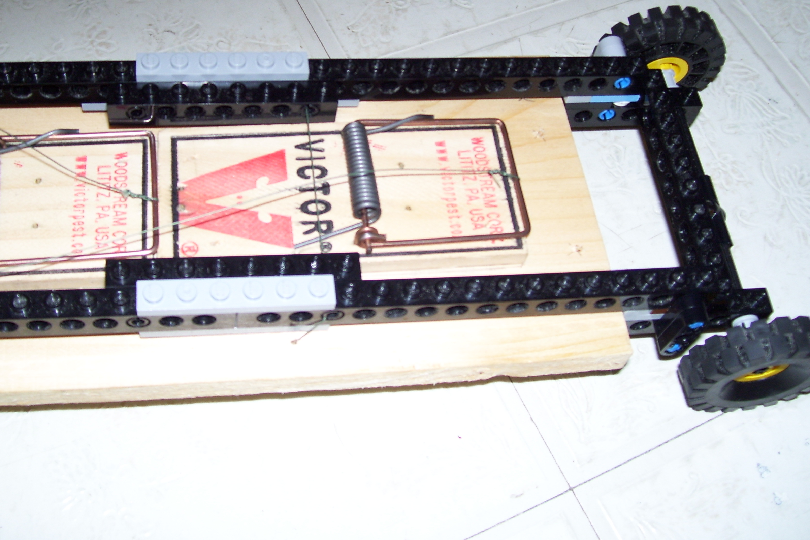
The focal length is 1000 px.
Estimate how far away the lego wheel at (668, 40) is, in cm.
33.1
